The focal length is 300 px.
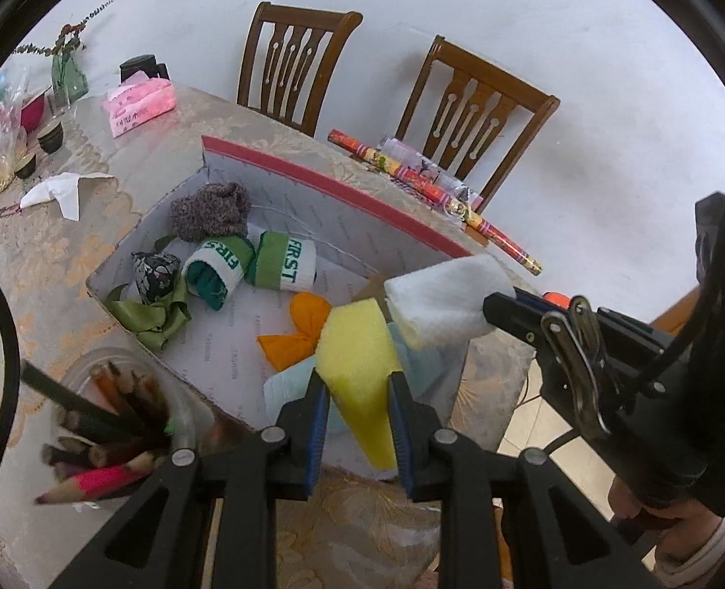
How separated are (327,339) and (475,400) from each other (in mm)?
183

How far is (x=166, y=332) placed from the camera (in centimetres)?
18.7

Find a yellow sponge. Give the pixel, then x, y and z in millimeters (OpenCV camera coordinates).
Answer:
[360,359], at (-1, 25, 115)

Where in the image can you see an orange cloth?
[308, 344]

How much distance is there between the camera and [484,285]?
0.17 m

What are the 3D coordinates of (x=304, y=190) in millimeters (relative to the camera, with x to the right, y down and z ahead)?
(-46, -84, 225)

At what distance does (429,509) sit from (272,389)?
153 mm

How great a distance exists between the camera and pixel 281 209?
25.6 centimetres

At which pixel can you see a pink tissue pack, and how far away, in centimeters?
(140, 106), 32.6 centimeters

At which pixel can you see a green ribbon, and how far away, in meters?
(149, 318), 0.187 meters

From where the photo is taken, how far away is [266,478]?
6.2 centimetres

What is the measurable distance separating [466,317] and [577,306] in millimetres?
76

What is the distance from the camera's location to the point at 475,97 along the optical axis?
68.4cm

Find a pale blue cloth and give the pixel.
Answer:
(289, 393)

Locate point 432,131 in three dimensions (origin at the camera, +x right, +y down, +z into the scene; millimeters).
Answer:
(218, -504, 806)

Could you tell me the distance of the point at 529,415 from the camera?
1058 mm

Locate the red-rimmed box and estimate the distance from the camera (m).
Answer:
(338, 189), 0.211 m

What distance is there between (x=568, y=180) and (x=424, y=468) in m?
1.03

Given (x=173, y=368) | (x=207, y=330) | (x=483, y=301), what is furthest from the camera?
(x=207, y=330)

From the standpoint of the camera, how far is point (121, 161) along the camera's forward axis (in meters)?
0.30

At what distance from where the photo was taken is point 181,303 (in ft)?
0.64

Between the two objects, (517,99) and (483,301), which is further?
(517,99)

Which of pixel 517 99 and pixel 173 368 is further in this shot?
pixel 517 99
